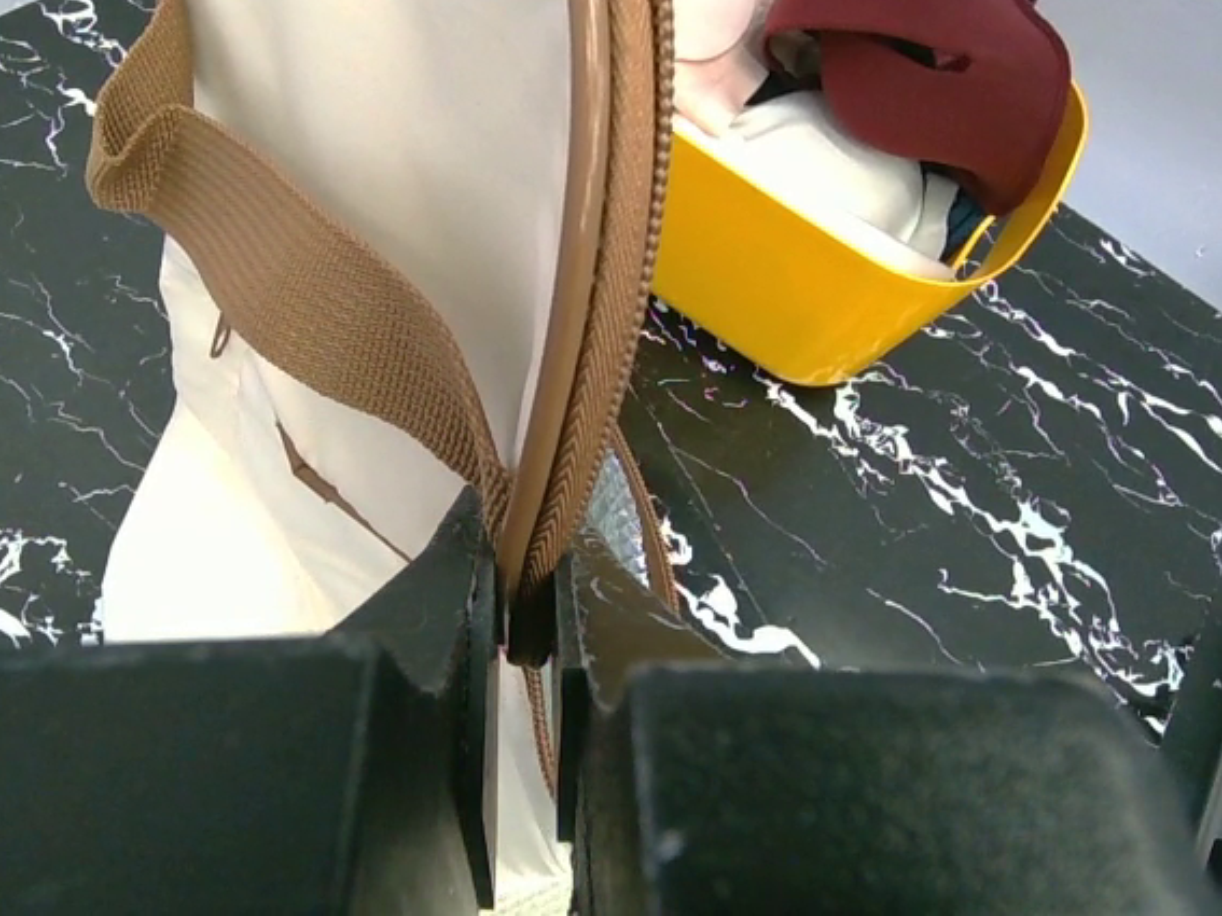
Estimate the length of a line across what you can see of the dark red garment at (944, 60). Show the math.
True size ~ 13.5 cm
Edges: (775, 4), (1065, 101)
Size in pixels = sqrt((1065 - 775)**2 + (101 - 4)**2) = 306 px
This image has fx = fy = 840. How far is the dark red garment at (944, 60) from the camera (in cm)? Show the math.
Distance = focal length * true size / size in pixels = 840 * 13.5 / 306 = 37.1 cm
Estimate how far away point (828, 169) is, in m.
0.38
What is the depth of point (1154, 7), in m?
0.51
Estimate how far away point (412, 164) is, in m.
0.12
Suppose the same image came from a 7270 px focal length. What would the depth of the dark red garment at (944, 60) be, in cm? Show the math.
Distance = focal length * true size / size in pixels = 7270 * 13.5 / 306 = 320.7 cm
